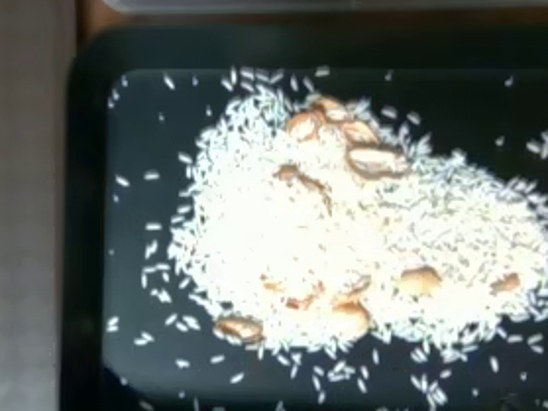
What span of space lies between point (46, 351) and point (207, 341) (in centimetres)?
7.6

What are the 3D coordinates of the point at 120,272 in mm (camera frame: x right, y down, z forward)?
(-71, 31, 289)

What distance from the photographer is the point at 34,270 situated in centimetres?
28.7

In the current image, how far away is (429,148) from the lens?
0.977 ft

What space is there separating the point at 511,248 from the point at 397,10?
0.115 m

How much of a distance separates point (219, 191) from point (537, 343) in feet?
0.504

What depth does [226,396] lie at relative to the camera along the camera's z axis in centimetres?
29.1

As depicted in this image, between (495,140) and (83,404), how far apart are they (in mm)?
216

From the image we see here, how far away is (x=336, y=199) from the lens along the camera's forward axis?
0.958 feet

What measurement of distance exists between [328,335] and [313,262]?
0.033m

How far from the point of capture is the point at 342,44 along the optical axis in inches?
11.09

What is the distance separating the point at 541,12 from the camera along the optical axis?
0.301 m

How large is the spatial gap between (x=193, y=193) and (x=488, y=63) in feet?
0.456

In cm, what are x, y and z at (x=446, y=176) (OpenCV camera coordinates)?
(7.4, -1.3, 29.7)

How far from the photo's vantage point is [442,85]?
300 mm

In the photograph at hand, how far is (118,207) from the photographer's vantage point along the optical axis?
0.951 feet

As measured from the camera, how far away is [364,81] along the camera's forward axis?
29.7 centimetres

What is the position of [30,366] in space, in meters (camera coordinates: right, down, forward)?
(-0.115, 0.076, 0.285)
